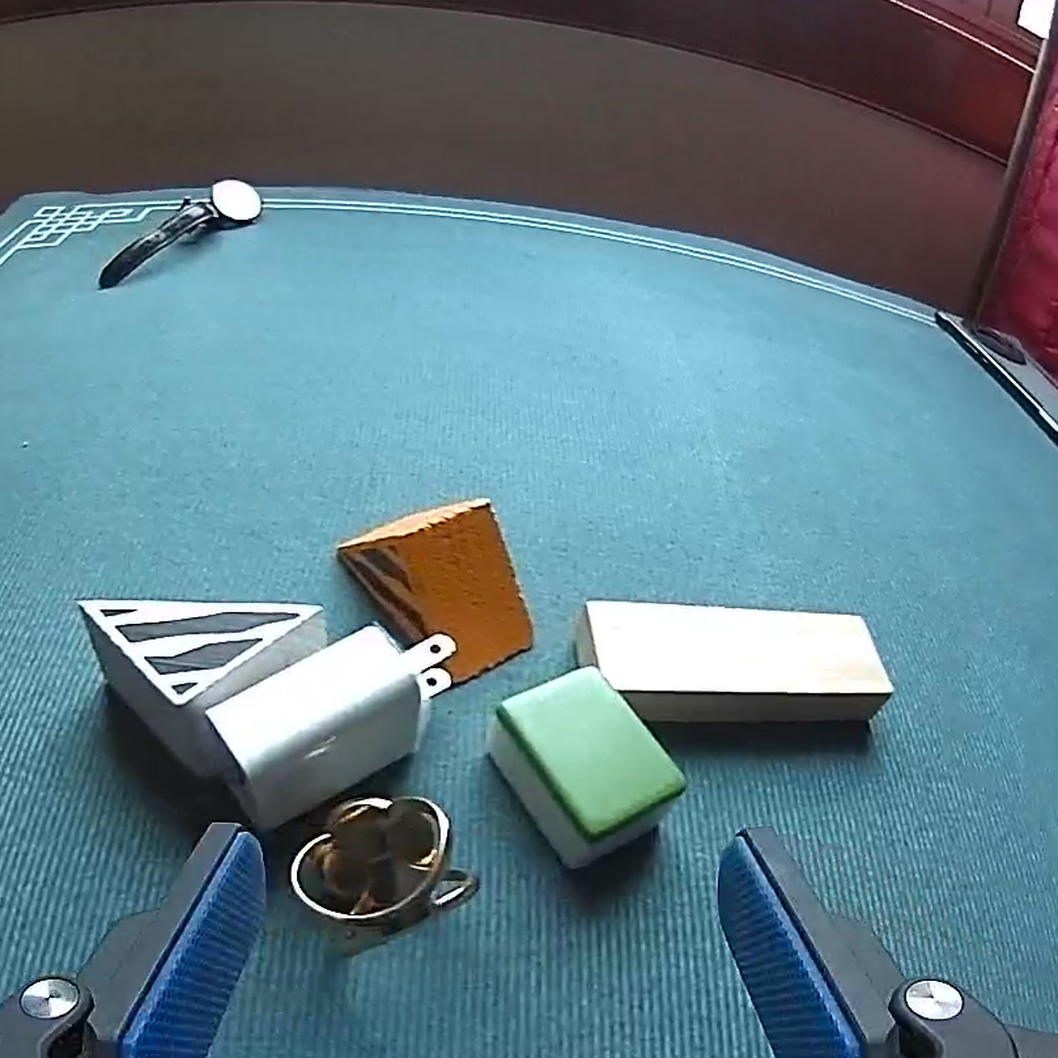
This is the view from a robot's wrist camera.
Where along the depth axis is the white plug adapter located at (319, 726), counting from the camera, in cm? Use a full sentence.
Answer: The z-distance from the camera to the white plug adapter located at (319, 726) is 15.9 centimetres.
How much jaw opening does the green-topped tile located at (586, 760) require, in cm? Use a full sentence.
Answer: The width across the green-topped tile located at (586, 760) works out to 3.3 centimetres.
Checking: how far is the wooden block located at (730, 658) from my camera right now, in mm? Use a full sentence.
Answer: The z-distance from the camera to the wooden block located at (730, 658) is 209 millimetres.
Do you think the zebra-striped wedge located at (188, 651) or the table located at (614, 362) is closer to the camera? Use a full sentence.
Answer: Comparing the zebra-striped wedge located at (188, 651) and the table located at (614, 362), the smaller distance from the camera belongs to the zebra-striped wedge.
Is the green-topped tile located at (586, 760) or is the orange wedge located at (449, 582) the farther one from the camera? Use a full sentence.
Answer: Looking at the green-topped tile located at (586, 760) and the orange wedge located at (449, 582), the one further back is the orange wedge.
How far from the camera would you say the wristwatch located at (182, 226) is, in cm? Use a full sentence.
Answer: The distance between the lens and the wristwatch located at (182, 226) is 36.2 centimetres.
